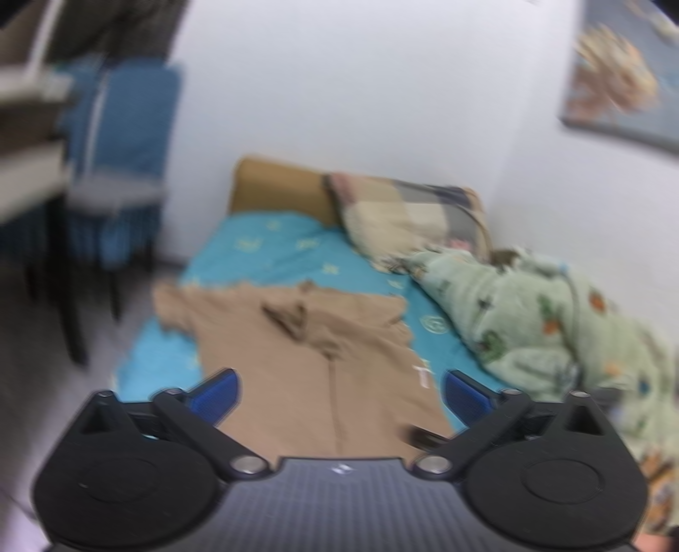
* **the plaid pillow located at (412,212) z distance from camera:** 1056 millimetres.
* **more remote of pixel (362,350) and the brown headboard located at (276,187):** The brown headboard located at (276,187).
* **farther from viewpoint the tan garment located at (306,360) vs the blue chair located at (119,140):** The blue chair.
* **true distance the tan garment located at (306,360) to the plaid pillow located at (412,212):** 763 millimetres.
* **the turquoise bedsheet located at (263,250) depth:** 776 millimetres.
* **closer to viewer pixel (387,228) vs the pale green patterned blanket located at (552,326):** The pale green patterned blanket located at (552,326).
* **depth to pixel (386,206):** 1025 millimetres.
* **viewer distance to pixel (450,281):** 769 millimetres.
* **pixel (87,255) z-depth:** 740 millimetres.
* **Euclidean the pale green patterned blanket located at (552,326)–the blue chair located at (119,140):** 1530 millimetres.
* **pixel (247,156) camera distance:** 1082 millimetres.
